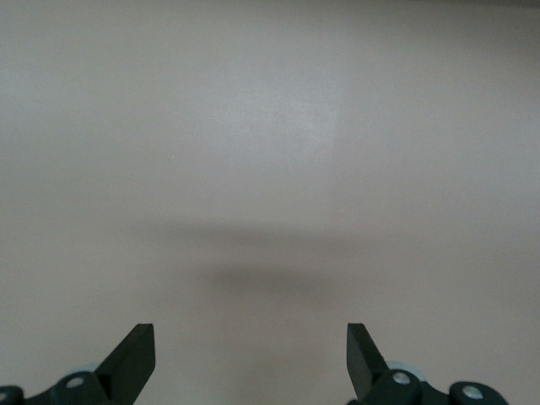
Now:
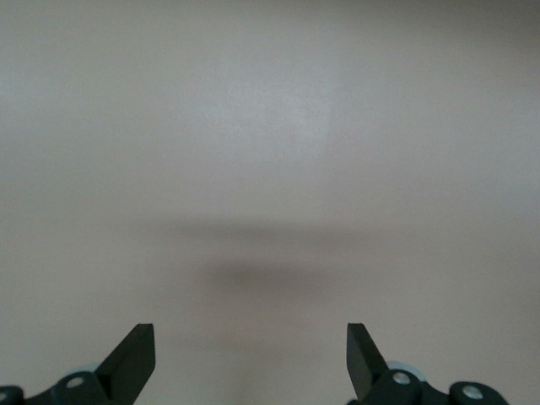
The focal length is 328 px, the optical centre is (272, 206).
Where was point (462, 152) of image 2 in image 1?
[465, 159]
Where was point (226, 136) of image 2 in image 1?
[235, 138]
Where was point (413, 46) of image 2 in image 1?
[420, 56]
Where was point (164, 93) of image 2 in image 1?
[174, 95]
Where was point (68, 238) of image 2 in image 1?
[76, 235]
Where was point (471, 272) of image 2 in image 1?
[470, 277]
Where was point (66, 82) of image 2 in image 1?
[78, 81]
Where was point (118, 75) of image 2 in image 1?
[130, 76]
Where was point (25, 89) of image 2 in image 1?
[37, 88]
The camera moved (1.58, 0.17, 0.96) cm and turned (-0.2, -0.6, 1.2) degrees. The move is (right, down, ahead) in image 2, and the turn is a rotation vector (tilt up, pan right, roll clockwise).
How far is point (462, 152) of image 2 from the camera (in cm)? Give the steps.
In image 1: (465, 159)
Lens distortion: small
Corrected for the turn = (465, 159) rotated by (0.2, 0.6, -1.2) degrees = (469, 153)
Shift in x = 469 − 462 = 7 px, too small to triangulate
Depth ≈ 51.9 cm
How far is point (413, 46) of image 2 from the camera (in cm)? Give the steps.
In image 1: (420, 56)
Lens distortion: small
Corrected for the turn = (420, 56) rotated by (0.2, 0.6, -1.2) degrees = (421, 51)
Shift in x = 421 − 413 = 8 px, too small to triangulate
Depth ≈ 49.4 cm
